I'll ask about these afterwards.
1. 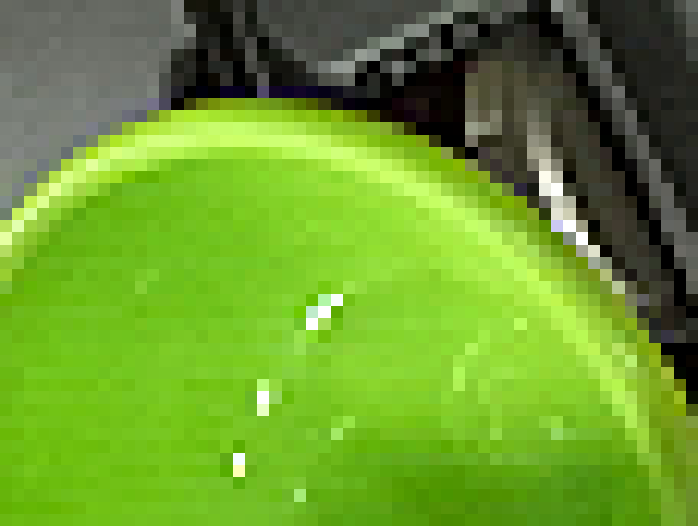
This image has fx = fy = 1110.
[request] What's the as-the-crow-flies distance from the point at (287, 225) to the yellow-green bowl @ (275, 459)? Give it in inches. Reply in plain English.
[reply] The Euclidean distance from the point at (287, 225) to the yellow-green bowl @ (275, 459) measures 1.6 inches.
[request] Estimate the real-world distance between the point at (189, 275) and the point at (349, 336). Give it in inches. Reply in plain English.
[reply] The distance separating the point at (189, 275) and the point at (349, 336) is roughly 0.9 inches.
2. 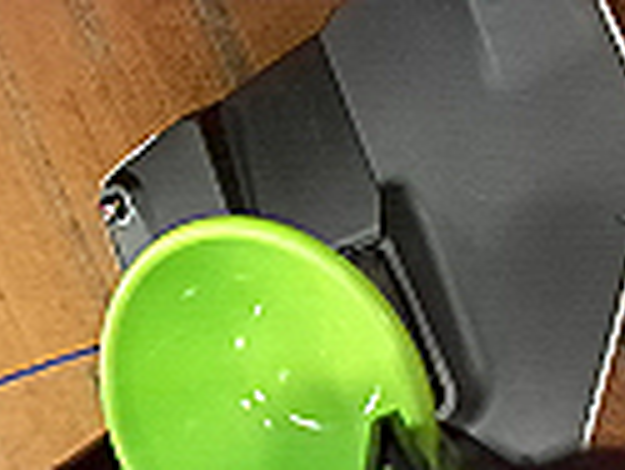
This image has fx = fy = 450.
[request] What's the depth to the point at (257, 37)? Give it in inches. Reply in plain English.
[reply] The point at (257, 37) has a depth from the camera of 31.3 inches.
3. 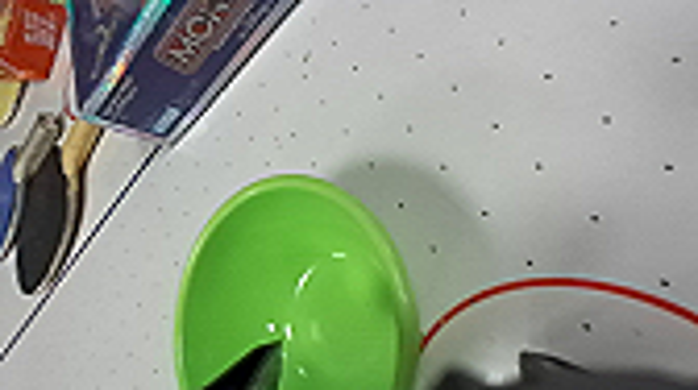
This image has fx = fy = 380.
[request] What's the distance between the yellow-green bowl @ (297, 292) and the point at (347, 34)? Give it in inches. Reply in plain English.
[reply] distance from the yellow-green bowl @ (297, 292) to the point at (347, 34) is roughly 5.5 inches
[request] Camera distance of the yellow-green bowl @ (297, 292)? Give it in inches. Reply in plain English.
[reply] The distance between the lens and the yellow-green bowl @ (297, 292) is 7.3 inches.
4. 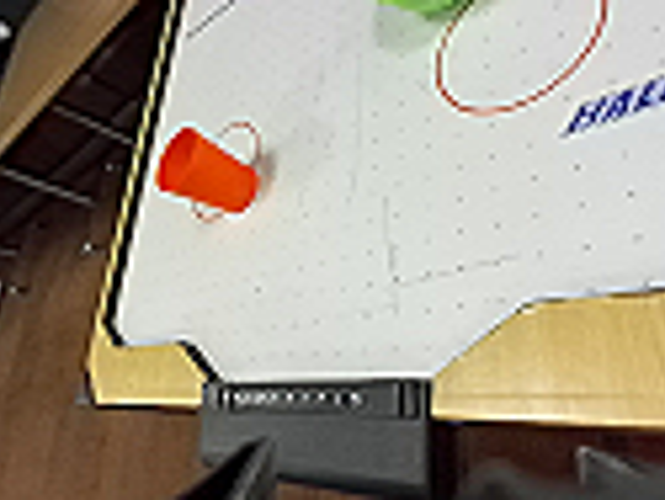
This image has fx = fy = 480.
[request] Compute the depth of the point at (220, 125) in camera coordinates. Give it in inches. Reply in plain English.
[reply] In this image, the depth of the point at (220, 125) is roughly 24.1 inches.
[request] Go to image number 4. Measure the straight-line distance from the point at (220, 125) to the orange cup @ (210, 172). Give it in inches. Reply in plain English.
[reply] The real-world distance between the point at (220, 125) and the orange cup @ (210, 172) is approximately 6.6 inches.
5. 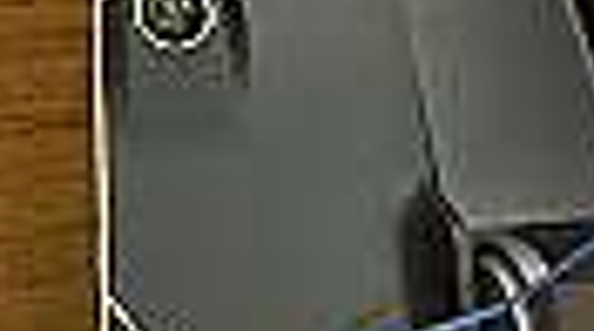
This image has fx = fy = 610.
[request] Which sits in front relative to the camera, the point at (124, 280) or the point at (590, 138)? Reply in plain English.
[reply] For the point at (124, 280) versus the point at (590, 138), closer to the camera is the point at (124, 280).
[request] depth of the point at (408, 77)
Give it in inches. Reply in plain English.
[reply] Looking through the camera, the point at (408, 77) is about 17.9 inches away.
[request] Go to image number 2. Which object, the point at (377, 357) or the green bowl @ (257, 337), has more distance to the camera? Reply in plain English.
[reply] Comparing the green bowl @ (257, 337) and the point at (377, 357), the more distant object is the green bowl @ (257, 337).
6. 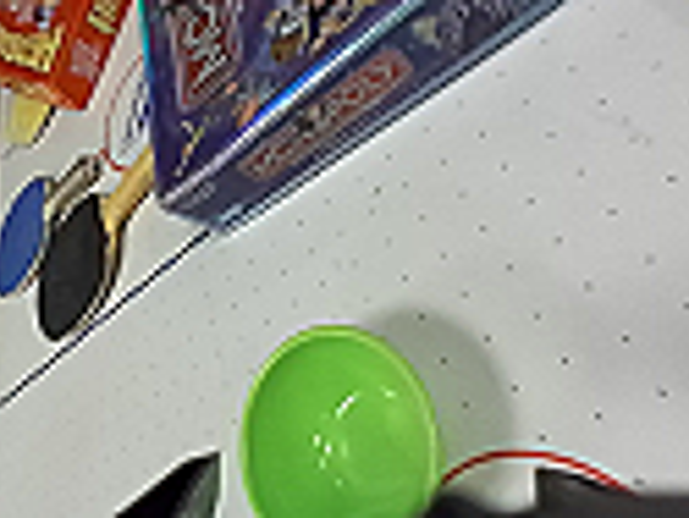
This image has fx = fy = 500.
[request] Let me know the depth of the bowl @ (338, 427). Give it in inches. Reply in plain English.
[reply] Along the camera's viewing axis, the bowl @ (338, 427) is 11.2 inches out.
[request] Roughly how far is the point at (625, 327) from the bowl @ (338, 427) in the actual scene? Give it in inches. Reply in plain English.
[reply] The point at (625, 327) and the bowl @ (338, 427) sit about 6.0 inches from each other.
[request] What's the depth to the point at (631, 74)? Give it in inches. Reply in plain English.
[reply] In camera coordinates, the point at (631, 74) has a depth of 9.7 inches.
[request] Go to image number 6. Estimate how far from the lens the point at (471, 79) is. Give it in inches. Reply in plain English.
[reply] The point at (471, 79) appears at a camera distance of 11.7 inches.
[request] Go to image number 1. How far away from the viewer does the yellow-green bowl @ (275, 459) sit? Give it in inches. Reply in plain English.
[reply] The camera depth at the yellow-green bowl @ (275, 459) is 6.7 inches.
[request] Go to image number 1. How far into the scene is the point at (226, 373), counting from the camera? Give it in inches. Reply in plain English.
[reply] From the look of it, the point at (226, 373) is 6.5 inches from the camera.
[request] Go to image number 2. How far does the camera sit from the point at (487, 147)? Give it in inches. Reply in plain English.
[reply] Seen from the camera, the point at (487, 147) lies at a depth of 15.1 inches.
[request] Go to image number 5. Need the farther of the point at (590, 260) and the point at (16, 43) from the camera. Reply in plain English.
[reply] Checking the point at (590, 260) against the point at (16, 43), the farther from the camera turns out to be the point at (16, 43).
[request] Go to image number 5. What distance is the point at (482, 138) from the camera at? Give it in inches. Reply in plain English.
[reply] The camera is separated from the point at (482, 138) by 18.9 inches.
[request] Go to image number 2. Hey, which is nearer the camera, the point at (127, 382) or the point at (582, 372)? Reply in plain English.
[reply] From the camera's viewpoint, the closer of the point at (127, 382) and the point at (582, 372) is the point at (127, 382).
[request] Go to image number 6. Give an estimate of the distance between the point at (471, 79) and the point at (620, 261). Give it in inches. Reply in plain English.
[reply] From the point at (471, 79) to the point at (620, 261) it is 5.3 inches.
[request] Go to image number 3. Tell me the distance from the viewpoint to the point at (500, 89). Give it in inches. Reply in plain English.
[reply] Looking through the camera, the point at (500, 89) is about 6.0 inches away.
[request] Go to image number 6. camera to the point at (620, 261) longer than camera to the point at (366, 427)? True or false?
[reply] false
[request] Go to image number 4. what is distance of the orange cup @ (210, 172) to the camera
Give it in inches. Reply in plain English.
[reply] Looking through the camera, the orange cup @ (210, 172) is about 18.4 inches away.
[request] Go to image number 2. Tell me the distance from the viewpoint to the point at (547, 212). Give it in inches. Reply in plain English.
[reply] The point at (547, 212) lies at roughly 14.4 inches from the camera.
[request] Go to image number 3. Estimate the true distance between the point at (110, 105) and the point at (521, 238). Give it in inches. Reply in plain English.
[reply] Taking depth into account, the point at (110, 105) and the point at (521, 238) are 10.0 inches apart.
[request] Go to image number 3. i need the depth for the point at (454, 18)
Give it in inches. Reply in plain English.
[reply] The picture puts the point at (454, 18) at a depth of 6.7 inches.
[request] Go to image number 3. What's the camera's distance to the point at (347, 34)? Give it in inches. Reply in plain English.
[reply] The range from the camera to the point at (347, 34) is 8.1 inches.
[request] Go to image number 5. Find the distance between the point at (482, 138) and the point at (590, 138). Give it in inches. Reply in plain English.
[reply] A straight line from the point at (482, 138) to the point at (590, 138) would be 4.0 inches long.
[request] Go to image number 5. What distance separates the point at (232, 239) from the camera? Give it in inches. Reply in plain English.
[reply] From the lens, the point at (232, 239) is about 16.2 inches away.
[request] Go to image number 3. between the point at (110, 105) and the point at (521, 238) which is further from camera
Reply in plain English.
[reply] Out of the point at (110, 105) and the point at (521, 238), the one further from the camera is the point at (110, 105).
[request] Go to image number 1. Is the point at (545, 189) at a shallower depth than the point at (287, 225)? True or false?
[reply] false
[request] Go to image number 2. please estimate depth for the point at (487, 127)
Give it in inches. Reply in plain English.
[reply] Measured from the camera, the point at (487, 127) is 15.1 inches away.
